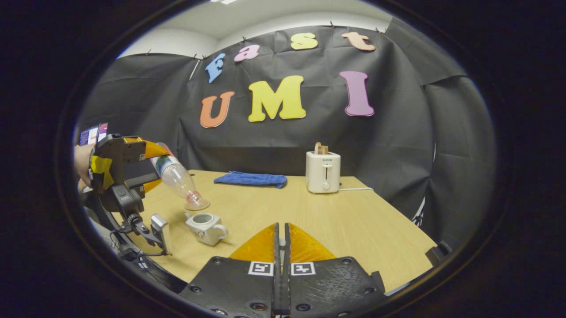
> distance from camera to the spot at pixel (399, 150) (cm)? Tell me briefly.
I'd estimate 52.9 centimetres.
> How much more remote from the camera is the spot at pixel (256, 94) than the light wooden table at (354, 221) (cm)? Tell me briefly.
Something like 48.2 centimetres.
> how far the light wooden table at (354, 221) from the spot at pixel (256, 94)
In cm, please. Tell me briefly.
It's about 88.3 centimetres.
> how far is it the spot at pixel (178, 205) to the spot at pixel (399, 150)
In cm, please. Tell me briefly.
Just about 97.9 centimetres.
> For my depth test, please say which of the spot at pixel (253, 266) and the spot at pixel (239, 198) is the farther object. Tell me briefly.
the spot at pixel (239, 198)
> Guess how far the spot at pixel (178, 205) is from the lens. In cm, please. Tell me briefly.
The camera is 36.0 centimetres from the spot at pixel (178, 205).
